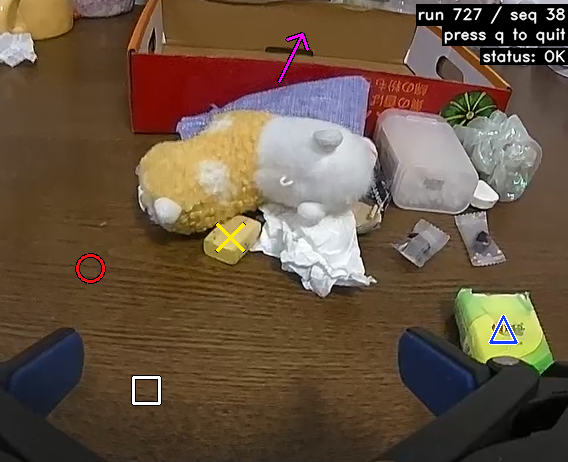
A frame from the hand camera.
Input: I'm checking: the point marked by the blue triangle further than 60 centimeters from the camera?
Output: no
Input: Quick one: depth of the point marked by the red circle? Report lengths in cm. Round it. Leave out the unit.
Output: 27
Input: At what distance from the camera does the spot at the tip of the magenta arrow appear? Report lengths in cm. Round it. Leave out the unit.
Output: 57
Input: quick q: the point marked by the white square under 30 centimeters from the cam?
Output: yes
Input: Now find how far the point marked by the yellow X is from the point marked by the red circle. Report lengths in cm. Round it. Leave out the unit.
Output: 8
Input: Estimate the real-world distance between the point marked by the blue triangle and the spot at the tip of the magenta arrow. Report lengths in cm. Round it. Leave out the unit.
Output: 45
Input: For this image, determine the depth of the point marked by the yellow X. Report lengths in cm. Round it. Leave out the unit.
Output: 29
